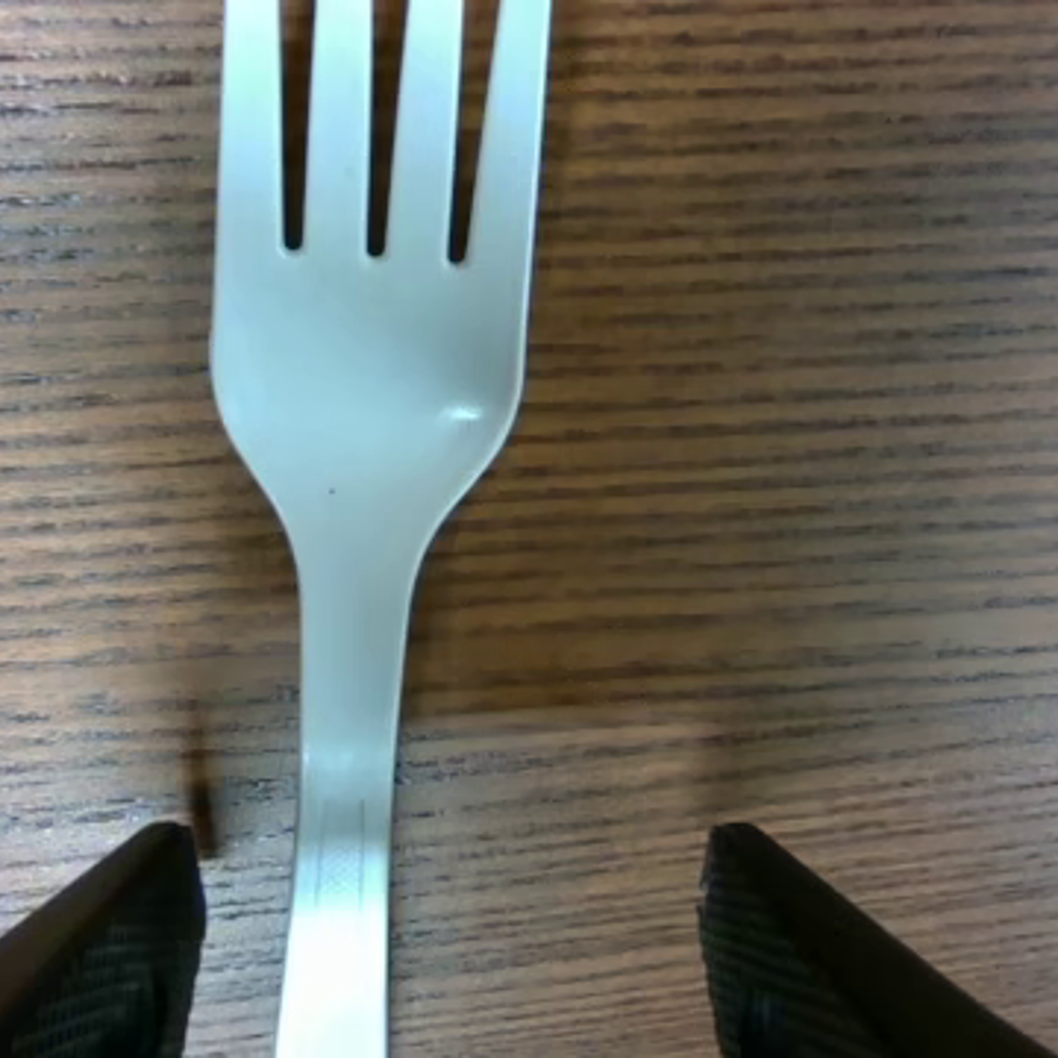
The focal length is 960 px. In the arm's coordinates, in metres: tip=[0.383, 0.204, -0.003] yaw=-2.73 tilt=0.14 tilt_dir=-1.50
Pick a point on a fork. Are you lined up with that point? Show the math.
Fork: at (362, 342)
Spot straight below the gripper: (449, 816)
Error right in the image ≈ -0.008 m
Error up in the image ≈ 0.052 m
Image right, in the arm's axes = (cos(yaw), sin(yaw)) = (cos(-2.73), sin(-2.73)) = (-0.916, -0.400)
Image up, in the arm's axes = (-sin(yaw), cos(yaw)) = (0.400, -0.916)
Move = error right × image right + error up × image up = -0.008 × (-0.916, -0.400) + 0.052 × (0.400, -0.916) = (0.028, -0.044) m
Goal = tip + move = (0.383, 0.204) + (0.028, -0.044) = (0.411, 0.160) m
Distance to move = √(0.028² + (-0.044)²) = 0.052 m
Lined up (within 0.02 m)? 0.052 ≥ 0.02, so no
